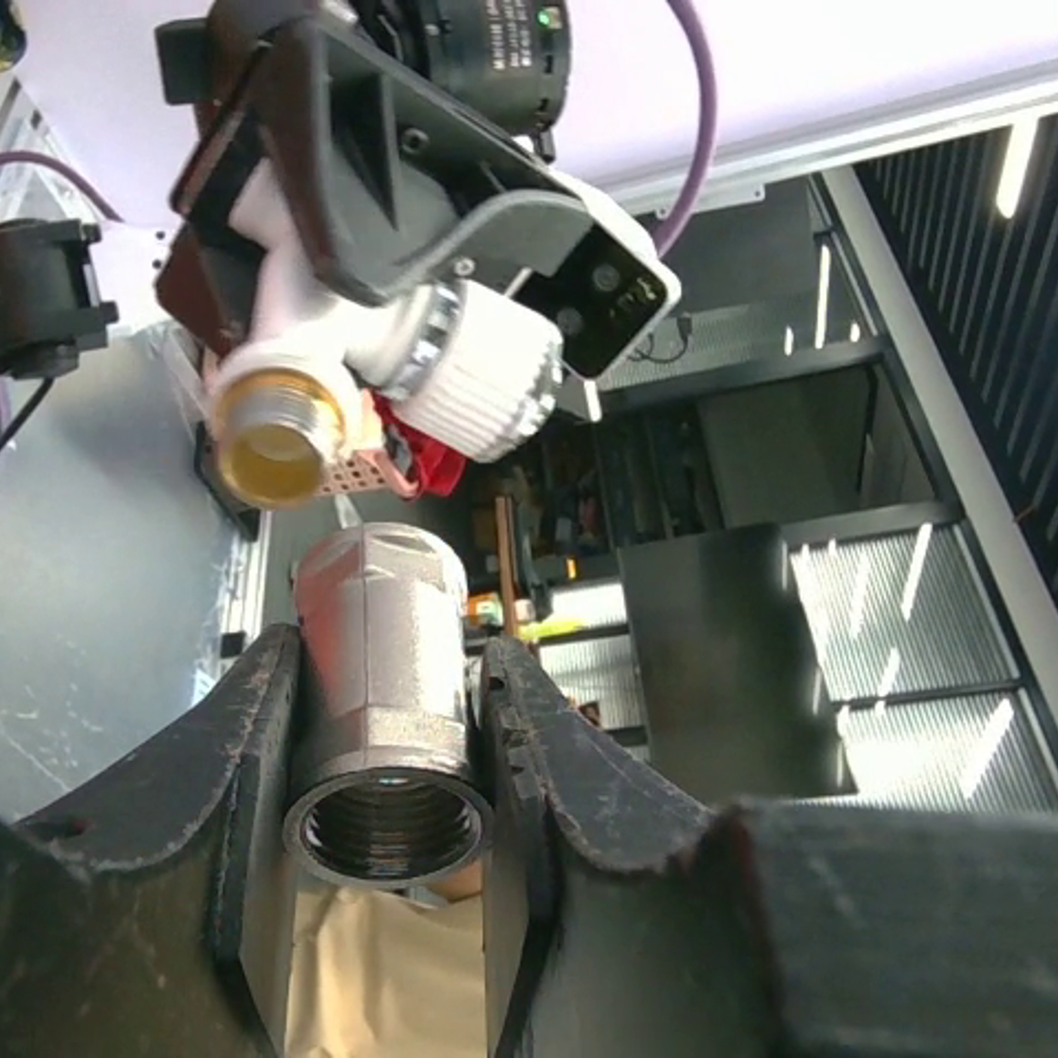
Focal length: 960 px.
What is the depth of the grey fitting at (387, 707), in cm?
13.3
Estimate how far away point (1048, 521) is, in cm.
377.7
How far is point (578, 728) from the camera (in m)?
0.099
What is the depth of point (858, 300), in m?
4.516
